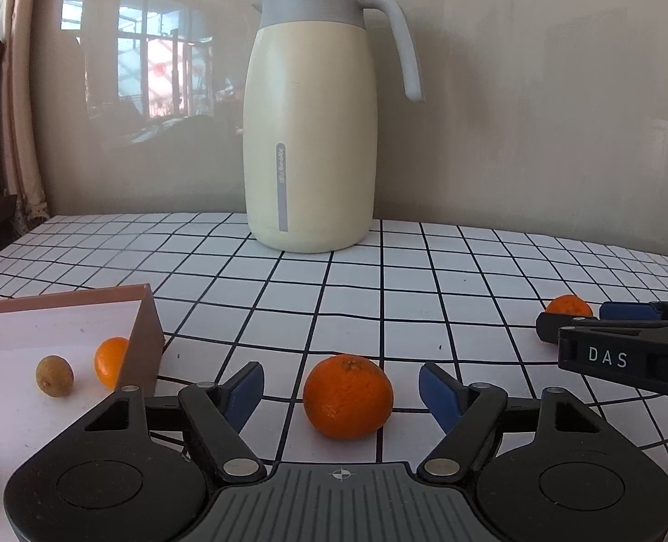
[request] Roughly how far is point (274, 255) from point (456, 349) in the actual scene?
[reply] I'd say 7.4 in.
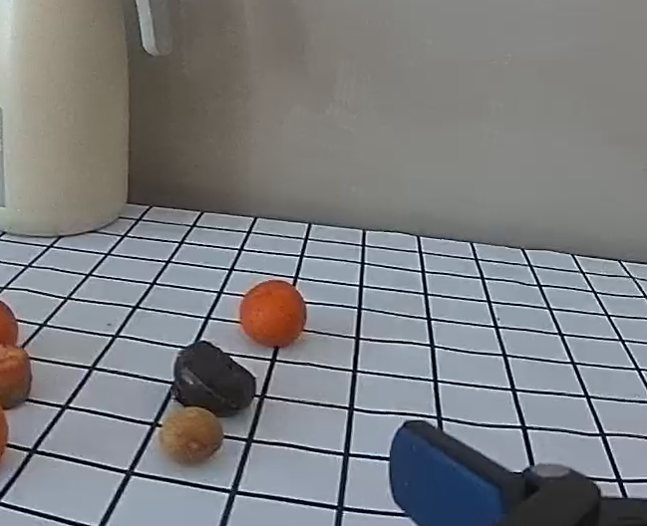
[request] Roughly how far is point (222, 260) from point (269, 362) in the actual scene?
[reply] I'd say 5.9 in.
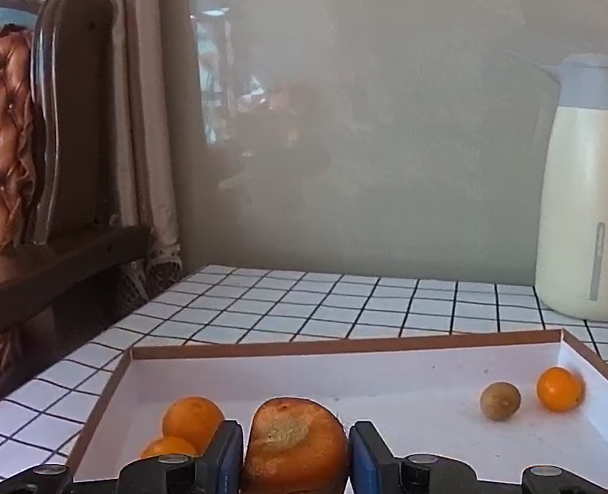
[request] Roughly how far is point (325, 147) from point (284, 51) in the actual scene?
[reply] I'd say 5.5 in.
